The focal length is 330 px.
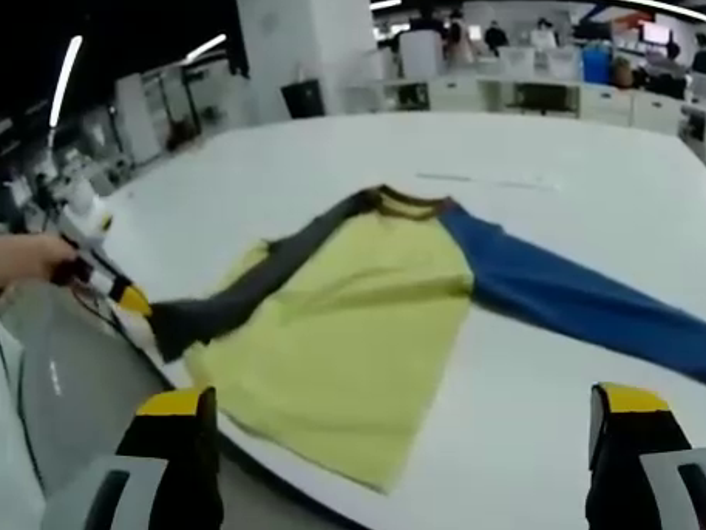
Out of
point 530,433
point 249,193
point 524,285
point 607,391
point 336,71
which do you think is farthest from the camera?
point 336,71

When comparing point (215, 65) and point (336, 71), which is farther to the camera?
point (215, 65)

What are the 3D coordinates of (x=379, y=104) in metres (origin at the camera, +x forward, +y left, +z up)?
(3.283, -0.246, 1.757)

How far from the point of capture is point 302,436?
254 mm

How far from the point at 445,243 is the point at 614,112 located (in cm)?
220.6

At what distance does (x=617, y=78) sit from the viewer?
1.44 meters

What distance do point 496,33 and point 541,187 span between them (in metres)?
6.72

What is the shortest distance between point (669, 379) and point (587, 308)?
0.407 ft

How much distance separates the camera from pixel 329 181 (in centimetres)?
71.5

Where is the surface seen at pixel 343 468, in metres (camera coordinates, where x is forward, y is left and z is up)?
(0.223, 0.013, -0.160)

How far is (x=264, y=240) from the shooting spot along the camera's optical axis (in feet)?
1.80

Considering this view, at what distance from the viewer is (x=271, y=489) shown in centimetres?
22.0

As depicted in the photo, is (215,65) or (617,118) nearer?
(617,118)

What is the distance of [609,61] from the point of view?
143.0cm

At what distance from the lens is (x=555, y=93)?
2.46 m

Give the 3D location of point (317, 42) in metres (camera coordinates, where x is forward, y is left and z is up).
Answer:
(2.499, 0.401, 2.015)

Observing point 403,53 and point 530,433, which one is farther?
point 403,53

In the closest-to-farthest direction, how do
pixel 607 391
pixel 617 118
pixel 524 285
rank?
pixel 607 391
pixel 524 285
pixel 617 118

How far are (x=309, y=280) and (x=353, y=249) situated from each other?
0.08m

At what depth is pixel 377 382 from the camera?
286 mm

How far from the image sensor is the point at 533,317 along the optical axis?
29.3cm

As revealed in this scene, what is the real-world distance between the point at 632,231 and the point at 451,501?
443mm

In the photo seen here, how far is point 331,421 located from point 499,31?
7265 millimetres
